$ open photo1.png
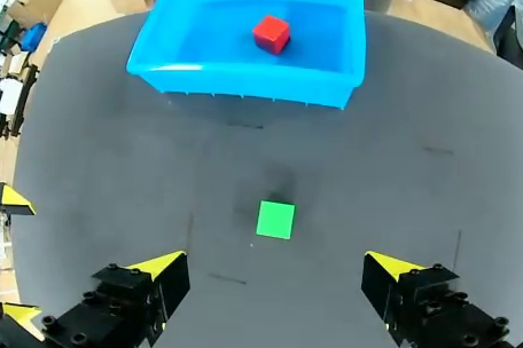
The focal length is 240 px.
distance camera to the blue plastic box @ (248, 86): 21.9cm
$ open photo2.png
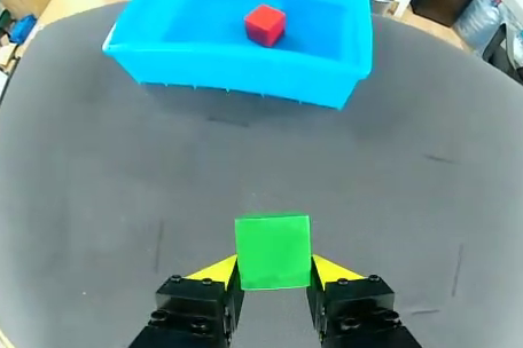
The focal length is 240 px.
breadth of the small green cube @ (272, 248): 3.3cm
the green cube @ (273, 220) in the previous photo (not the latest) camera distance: 20.2cm
